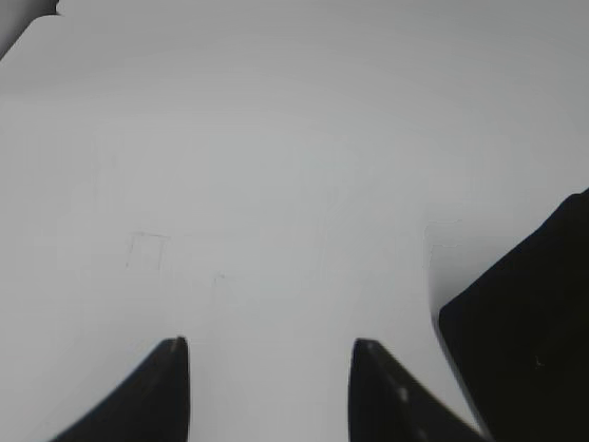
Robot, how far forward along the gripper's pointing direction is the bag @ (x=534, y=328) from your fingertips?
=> Roughly 6.0 in.
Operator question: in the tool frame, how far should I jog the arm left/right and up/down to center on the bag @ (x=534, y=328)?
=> Shift 5.8 in to the right and 3.0 in down.
